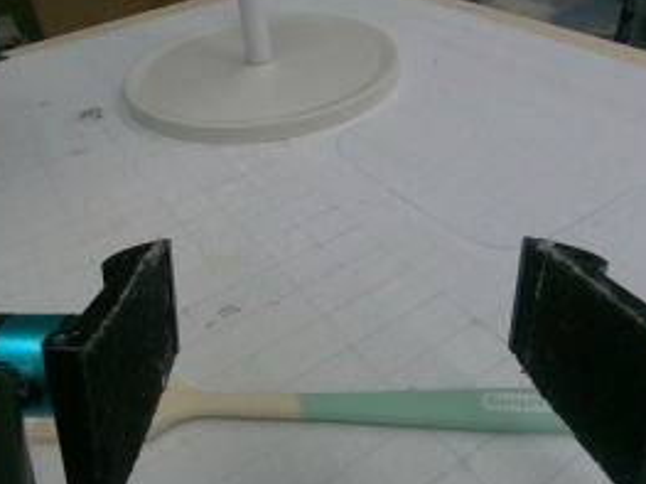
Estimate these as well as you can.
Q: What depth does the camera see the teal-and-beige brush at 384,404 at?
[a] 88 millimeters
[b] 62 millimeters
[c] 182 millimeters
[d] 127 millimeters
A: c
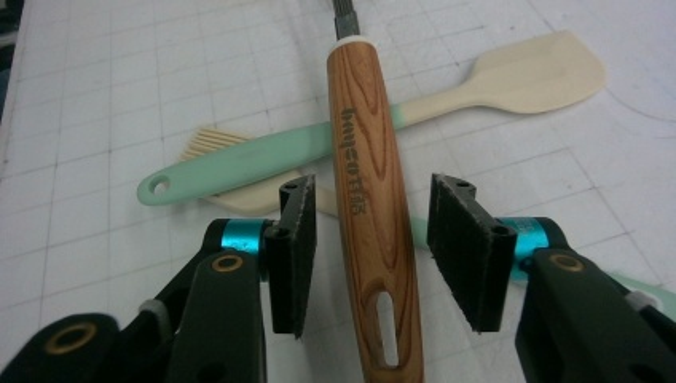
Q: What depth does the camera see the surface at 405,27 at?
[a] 320 millimeters
[b] 180 millimeters
[c] 569 millimeters
[d] 1013 millimeters
A: b
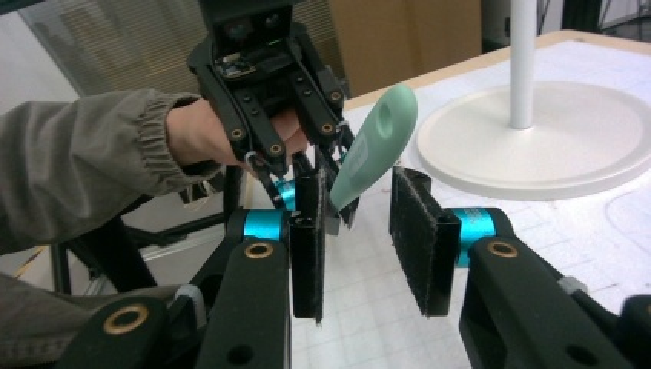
Q: What depth does the camera see the surface at 66,57 at?
[a] 2197 millimeters
[b] 206 millimeters
[c] 454 millimeters
[d] 999 millimeters
A: a
